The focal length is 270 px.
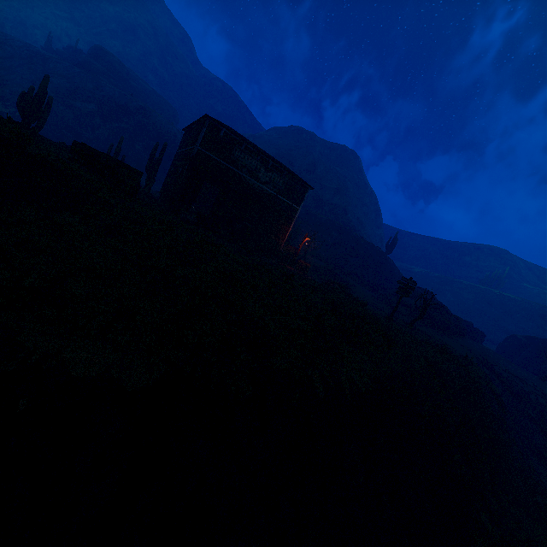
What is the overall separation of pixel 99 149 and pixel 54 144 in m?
22.4

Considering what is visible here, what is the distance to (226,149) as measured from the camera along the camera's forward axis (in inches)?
791

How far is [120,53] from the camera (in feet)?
223

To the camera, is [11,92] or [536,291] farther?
[536,291]

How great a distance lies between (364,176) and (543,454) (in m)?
61.9

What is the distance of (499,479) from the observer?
1232 centimetres

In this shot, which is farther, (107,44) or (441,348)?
(107,44)

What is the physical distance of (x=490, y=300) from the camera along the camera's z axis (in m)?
56.3

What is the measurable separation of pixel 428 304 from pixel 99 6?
106 metres

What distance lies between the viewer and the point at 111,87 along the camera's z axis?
4409cm

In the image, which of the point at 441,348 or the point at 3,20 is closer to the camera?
the point at 441,348

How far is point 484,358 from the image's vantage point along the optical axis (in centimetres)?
2667

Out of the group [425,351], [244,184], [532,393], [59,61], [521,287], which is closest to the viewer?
[425,351]

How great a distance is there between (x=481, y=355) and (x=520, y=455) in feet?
48.0

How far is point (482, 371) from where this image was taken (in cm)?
1864

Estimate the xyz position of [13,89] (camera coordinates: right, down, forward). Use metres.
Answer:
(-35.18, -24.90, 36.97)

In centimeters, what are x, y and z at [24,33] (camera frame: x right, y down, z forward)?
(-5150, -4955, 5653)

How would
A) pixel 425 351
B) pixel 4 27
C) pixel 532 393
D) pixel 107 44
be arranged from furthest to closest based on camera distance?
pixel 107 44, pixel 4 27, pixel 532 393, pixel 425 351

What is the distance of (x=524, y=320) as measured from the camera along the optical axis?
164ft

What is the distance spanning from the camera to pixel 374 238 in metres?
60.3

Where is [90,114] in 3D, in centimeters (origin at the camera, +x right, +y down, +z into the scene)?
(-2646, -2288, 3947)

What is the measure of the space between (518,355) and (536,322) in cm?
2006

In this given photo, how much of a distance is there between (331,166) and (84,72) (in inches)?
1805
